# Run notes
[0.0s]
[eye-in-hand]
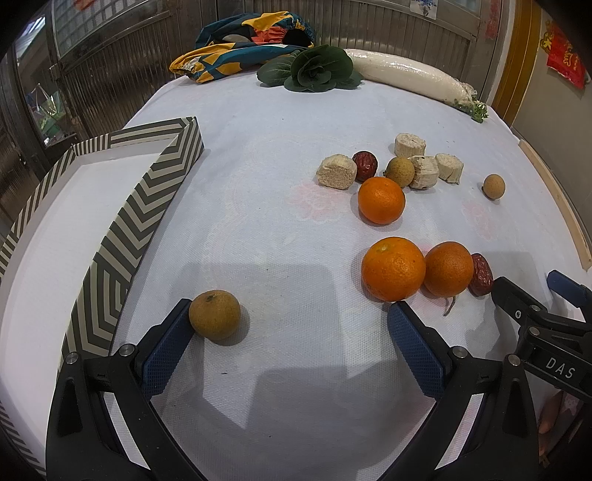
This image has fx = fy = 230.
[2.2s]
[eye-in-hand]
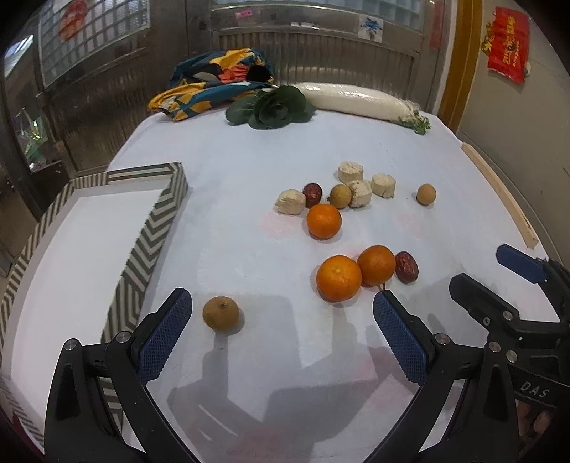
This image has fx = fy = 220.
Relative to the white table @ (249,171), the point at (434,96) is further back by 247 mm.
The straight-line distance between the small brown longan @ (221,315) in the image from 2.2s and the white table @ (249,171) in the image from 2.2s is 189 mm.
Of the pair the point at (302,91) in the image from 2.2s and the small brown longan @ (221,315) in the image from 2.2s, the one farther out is the point at (302,91) in the image from 2.2s.
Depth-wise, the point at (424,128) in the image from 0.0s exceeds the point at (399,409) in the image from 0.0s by 153 mm.
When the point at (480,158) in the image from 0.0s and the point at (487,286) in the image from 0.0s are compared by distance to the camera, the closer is the point at (487,286) in the image from 0.0s.
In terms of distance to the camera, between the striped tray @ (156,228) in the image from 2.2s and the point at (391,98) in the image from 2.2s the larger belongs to the point at (391,98) in the image from 2.2s.
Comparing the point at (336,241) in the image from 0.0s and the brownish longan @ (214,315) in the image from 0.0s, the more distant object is the point at (336,241) in the image from 0.0s.
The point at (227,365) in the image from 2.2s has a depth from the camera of 126 mm.
